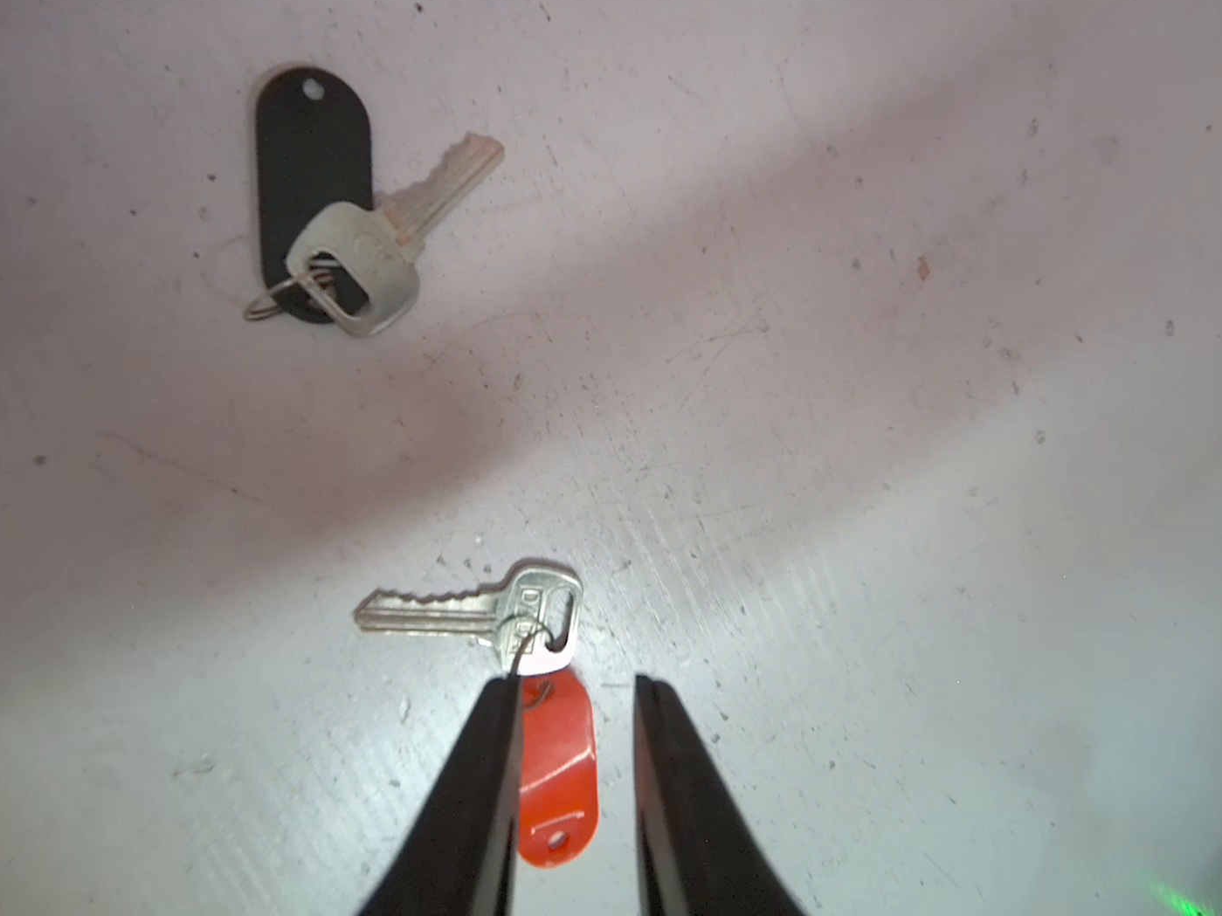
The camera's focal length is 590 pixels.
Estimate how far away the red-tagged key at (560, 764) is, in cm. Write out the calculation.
True size ≈ 4.9 cm
Edges: (557, 865), (563, 669)
Size in pixels = √((563 - 557)² + (865 - 669)²) = 196 px
Depth = focal length · true size / size in pixels = 590 · 4.9 / 196 = 14.8 cm
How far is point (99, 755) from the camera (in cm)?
11.9
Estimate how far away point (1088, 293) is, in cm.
20.8
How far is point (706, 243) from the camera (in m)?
0.157
